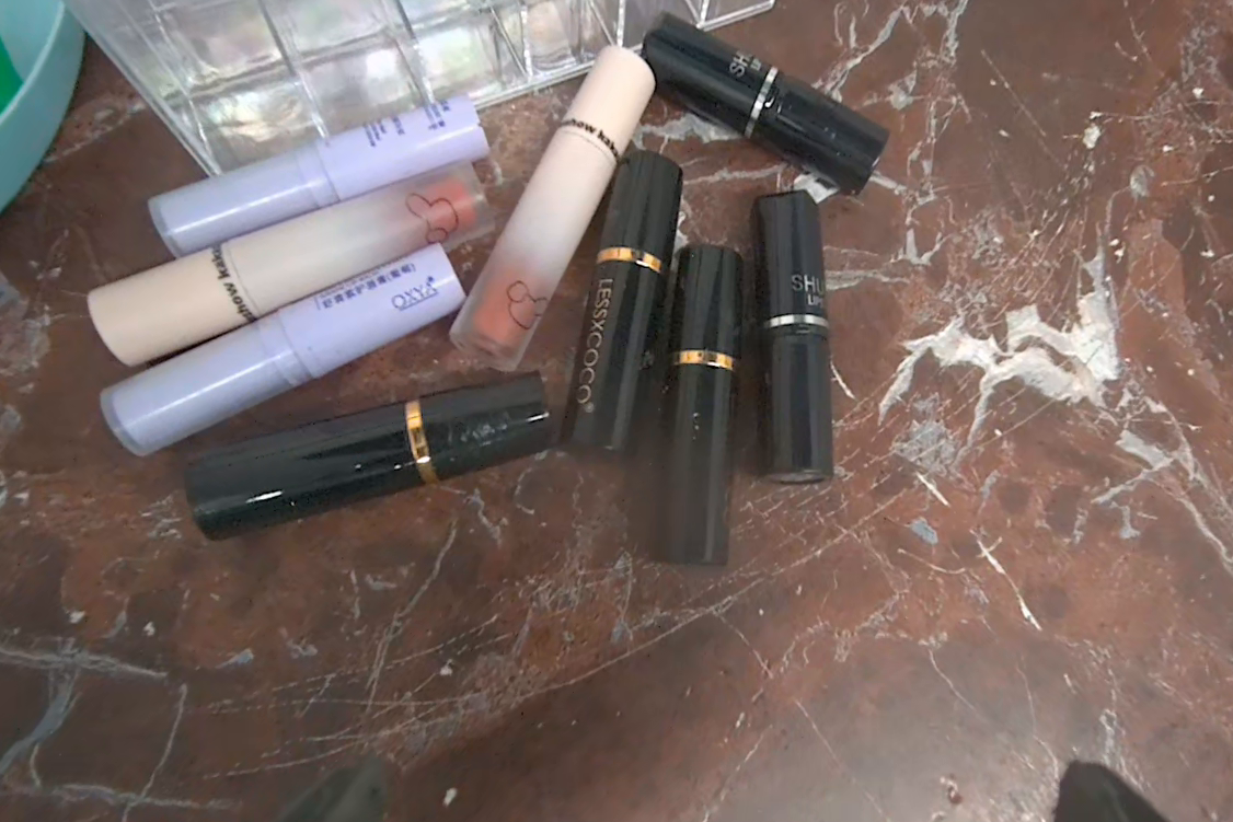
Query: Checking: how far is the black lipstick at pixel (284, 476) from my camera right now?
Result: 16.5 centimeters.
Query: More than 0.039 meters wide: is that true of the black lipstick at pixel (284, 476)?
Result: No.
